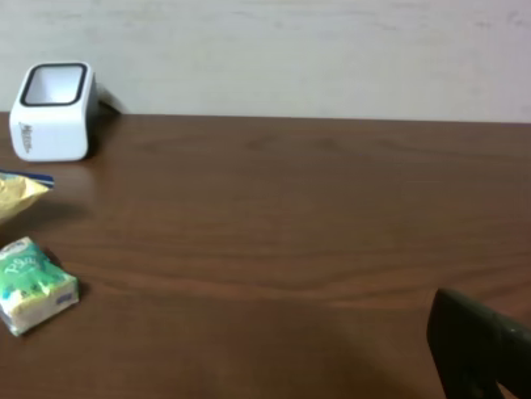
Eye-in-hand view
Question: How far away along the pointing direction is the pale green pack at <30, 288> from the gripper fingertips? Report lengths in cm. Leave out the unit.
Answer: 16.1

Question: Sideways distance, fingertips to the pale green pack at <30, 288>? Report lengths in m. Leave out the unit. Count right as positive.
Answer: -0.119

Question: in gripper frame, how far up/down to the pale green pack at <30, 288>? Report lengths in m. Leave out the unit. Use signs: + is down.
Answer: 0.116

